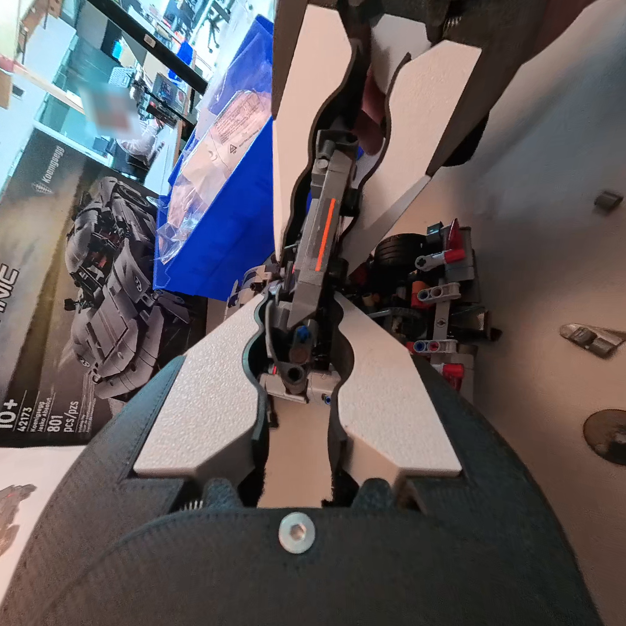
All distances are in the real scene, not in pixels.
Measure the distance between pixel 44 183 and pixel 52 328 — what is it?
0.19m

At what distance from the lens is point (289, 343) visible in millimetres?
102

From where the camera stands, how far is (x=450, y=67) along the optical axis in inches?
4.51

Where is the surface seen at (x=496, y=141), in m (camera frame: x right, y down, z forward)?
(0.130, -0.121, 0.225)

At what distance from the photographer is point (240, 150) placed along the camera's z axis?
293 millimetres

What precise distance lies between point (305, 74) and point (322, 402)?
0.22 m

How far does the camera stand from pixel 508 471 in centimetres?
6.2

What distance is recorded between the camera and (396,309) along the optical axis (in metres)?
0.19

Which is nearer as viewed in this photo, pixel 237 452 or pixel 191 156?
pixel 237 452

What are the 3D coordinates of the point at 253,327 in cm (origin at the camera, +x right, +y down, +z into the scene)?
(-2.2, 0.6, 10.6)

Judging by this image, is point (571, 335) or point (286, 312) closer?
point (286, 312)

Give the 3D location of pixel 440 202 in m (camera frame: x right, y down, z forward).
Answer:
(0.099, -0.085, 0.242)

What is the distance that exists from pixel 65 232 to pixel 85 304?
9.7cm

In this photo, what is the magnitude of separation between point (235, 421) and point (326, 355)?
81 millimetres

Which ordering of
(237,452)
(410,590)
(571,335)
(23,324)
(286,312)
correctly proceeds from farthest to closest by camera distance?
(23,324) → (571,335) → (286,312) → (237,452) → (410,590)

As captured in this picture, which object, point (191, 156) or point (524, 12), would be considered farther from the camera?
point (191, 156)

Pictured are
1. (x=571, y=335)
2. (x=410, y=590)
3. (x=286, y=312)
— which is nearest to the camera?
(x=410, y=590)

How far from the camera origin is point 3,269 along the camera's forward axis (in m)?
0.31

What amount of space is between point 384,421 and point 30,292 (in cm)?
41.4

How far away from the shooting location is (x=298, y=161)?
0.14m

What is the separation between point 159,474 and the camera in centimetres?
5.9

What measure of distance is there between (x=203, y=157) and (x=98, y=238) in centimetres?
20.3

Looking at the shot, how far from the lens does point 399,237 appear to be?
0.20m
